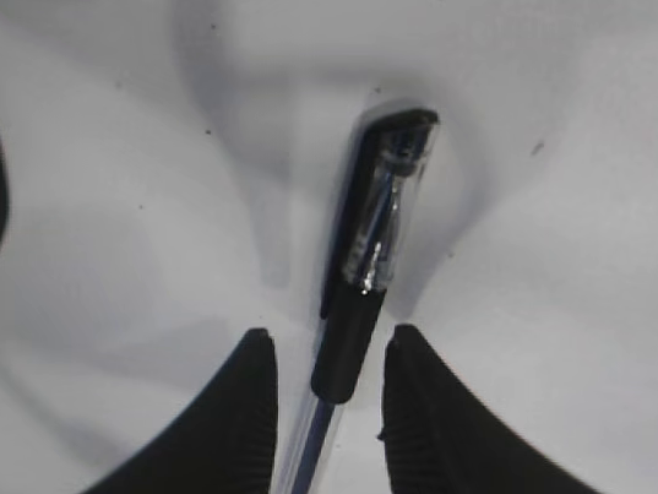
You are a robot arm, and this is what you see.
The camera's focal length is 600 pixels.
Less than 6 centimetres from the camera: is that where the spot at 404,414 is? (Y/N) N.
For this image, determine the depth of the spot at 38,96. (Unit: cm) Approximately 13.1 centimetres.
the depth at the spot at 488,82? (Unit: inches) Approximately 4.2 inches.
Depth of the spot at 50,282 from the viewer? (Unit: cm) Approximately 15.5 centimetres.
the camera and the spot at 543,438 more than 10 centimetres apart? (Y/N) Y.
